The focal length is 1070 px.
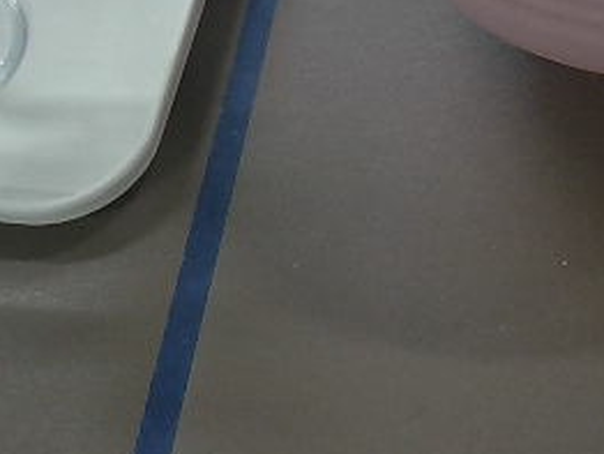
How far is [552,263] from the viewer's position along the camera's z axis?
0.287 meters

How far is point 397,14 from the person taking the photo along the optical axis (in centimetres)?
34.5

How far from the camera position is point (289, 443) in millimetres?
270

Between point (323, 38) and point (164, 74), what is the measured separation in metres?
0.054

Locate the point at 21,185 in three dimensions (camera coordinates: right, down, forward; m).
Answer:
(-0.084, -0.012, 0.327)

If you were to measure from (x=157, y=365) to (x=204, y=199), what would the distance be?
0.054 metres

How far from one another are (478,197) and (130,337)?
0.105 meters

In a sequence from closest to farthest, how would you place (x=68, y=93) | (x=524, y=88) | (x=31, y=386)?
(x=31, y=386)
(x=524, y=88)
(x=68, y=93)

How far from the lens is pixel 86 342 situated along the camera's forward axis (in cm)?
29.6

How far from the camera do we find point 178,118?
0.335 metres

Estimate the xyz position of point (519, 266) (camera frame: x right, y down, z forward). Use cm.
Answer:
(5.9, 1.1, 28.8)

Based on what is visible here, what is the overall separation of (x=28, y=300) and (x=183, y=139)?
6.7 centimetres

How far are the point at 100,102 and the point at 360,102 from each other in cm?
8.2

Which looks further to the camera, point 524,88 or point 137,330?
point 524,88

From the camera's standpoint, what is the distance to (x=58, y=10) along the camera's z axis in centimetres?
36.7

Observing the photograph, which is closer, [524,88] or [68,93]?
[524,88]

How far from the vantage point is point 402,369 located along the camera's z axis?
0.908 ft

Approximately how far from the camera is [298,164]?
0.318 meters

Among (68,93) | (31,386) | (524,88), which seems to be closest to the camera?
(31,386)

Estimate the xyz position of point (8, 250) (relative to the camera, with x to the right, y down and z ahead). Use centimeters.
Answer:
(-8.6, 0.7, 31.6)

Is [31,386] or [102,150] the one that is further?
[102,150]

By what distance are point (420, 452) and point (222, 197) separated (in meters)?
0.099

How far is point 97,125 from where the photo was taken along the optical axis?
0.336 meters
